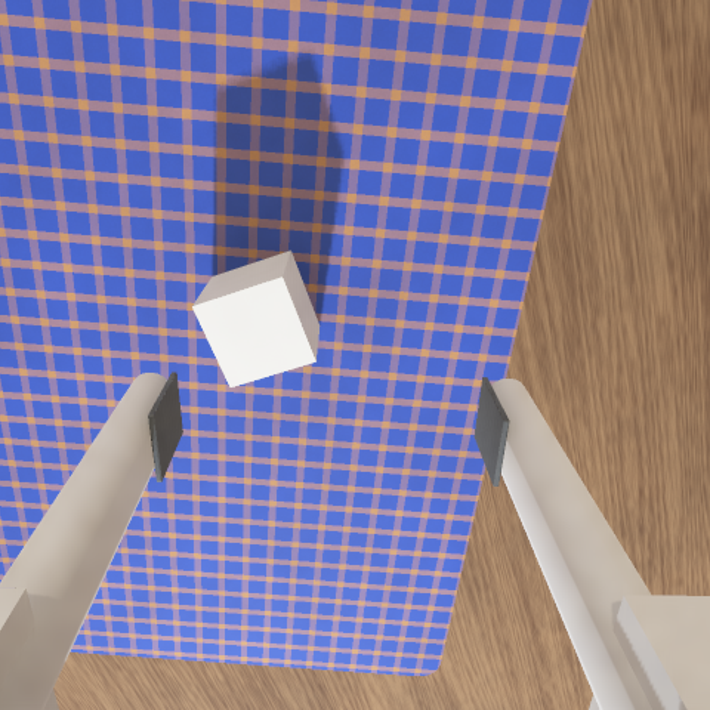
side-to-side offset of the cube from fingertips
Looks like 3.0 cm left.
how far till the fingertips are even with the cube
Roughly 8.3 cm ahead of the tips.
Tell me how far the end effector's fingertips are from the spot at pixel (x=127, y=370).
About 17.2 cm from the spot at pixel (x=127, y=370).
Give the depth of the spot at pixel (x=188, y=321) relative to the camera.
29.7 cm or so.
Sideways adjustment for the spot at pixel (x=188, y=321)?
7.1 cm left, more or less.
